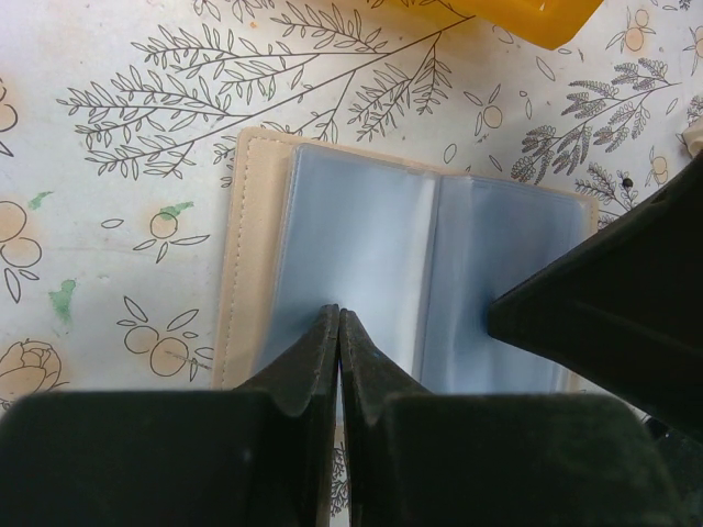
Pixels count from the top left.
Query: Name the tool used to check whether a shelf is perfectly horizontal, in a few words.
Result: A spirit level
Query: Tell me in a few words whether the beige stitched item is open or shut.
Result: Open, lying flat
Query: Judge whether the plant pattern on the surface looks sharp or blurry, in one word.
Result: Sharp
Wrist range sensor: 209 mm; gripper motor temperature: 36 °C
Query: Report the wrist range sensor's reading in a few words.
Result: 209 mm
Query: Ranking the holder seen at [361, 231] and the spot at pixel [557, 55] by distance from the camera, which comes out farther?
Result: the spot at pixel [557, 55]
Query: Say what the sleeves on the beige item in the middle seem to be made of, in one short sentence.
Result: They seem to be made of clear, flexible plastic.
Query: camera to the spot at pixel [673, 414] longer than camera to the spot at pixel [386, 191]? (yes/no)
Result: no
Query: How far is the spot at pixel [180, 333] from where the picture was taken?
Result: 138 millimeters
